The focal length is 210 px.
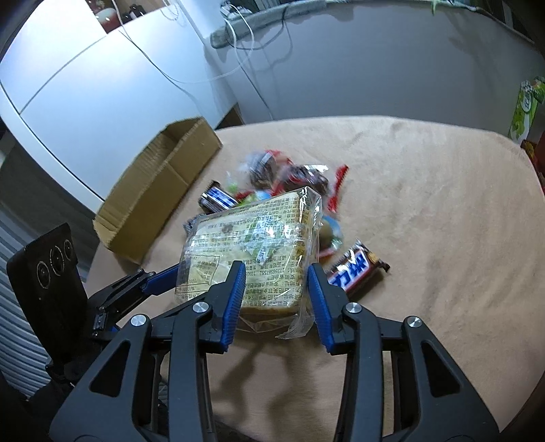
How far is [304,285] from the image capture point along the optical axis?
0.355 feet

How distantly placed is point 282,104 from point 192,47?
0.41 m

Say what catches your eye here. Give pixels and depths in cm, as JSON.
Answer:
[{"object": "open cardboard box", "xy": [159, 190], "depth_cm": 26.7}, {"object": "tan cloth-covered table", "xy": [425, 211], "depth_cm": 16.5}]

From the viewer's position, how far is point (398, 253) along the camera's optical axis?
0.16 m

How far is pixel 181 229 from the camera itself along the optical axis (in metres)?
0.27

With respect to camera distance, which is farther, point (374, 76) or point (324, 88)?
point (324, 88)

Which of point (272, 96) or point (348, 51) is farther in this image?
point (272, 96)

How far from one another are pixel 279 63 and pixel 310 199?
650mm

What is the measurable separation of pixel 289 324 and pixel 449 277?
0.468ft

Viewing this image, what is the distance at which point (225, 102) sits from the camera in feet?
2.36

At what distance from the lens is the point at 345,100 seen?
600 millimetres

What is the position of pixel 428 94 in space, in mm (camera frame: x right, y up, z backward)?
(480, 374, -436)

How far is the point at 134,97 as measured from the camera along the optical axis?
1.332 ft

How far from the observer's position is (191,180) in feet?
1.03

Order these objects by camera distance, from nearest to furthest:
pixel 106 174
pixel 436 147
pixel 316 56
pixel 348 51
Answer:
pixel 436 147
pixel 106 174
pixel 348 51
pixel 316 56

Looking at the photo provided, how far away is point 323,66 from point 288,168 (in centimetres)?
53.8

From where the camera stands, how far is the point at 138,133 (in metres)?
0.45

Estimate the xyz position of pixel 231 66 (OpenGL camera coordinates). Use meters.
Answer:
(-0.156, 0.549, -0.624)
